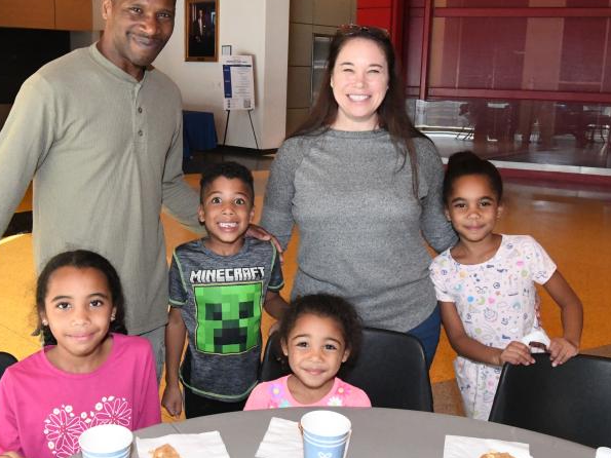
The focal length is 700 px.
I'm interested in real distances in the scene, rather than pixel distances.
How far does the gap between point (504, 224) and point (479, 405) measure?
15.7ft

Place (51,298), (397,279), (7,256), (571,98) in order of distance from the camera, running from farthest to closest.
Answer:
(571,98)
(7,256)
(397,279)
(51,298)

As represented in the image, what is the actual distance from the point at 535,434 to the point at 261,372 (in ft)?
2.61

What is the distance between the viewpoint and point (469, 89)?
31.7ft

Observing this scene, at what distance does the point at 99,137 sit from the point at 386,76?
2.78 ft

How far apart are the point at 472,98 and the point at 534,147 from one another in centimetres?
107

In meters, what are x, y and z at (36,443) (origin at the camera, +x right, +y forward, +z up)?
(-0.66, 1.67, -0.52)

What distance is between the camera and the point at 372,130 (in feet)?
6.93

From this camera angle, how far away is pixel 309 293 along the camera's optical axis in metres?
2.14

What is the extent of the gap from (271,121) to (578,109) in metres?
4.84

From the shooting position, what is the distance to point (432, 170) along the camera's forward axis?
2179 mm

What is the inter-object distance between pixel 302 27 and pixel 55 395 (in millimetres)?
11451

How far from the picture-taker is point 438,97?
9.80m

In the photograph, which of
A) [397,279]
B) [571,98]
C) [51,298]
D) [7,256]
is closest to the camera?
[51,298]

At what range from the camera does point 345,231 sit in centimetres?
205

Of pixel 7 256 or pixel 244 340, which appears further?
pixel 7 256

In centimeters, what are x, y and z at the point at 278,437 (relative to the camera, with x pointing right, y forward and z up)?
(-6, 146, -43)

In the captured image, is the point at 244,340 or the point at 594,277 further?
the point at 594,277

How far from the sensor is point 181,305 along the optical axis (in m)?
2.18

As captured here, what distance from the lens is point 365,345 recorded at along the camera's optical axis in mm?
2039

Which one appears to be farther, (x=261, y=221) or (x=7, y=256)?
(x=7, y=256)

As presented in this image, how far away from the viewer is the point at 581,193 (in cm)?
906

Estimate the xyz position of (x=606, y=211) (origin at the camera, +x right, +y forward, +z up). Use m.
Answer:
(3.34, 8.01, 0.21)
